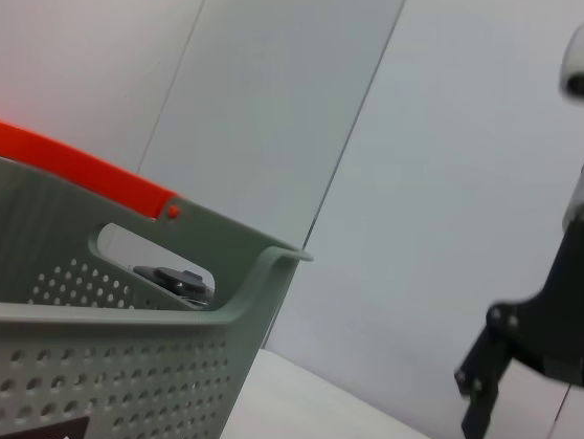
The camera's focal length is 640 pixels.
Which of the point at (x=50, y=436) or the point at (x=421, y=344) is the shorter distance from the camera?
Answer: the point at (x=50, y=436)
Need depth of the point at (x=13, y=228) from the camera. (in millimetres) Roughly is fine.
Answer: about 456 mm
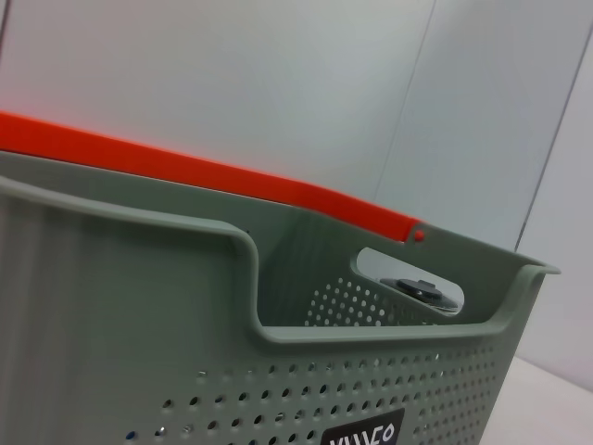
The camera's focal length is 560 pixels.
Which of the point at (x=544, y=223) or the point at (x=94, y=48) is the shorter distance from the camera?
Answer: the point at (x=94, y=48)
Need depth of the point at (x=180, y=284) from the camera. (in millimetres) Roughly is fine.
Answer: about 173 mm
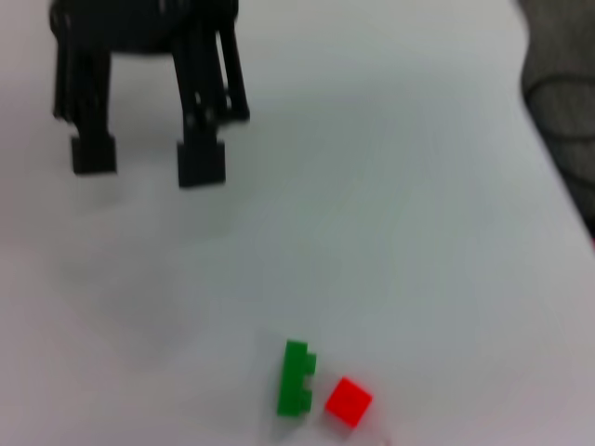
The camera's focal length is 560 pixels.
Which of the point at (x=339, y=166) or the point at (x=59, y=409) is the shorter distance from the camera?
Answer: the point at (x=59, y=409)
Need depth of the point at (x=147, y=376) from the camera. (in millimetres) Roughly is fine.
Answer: about 259 mm
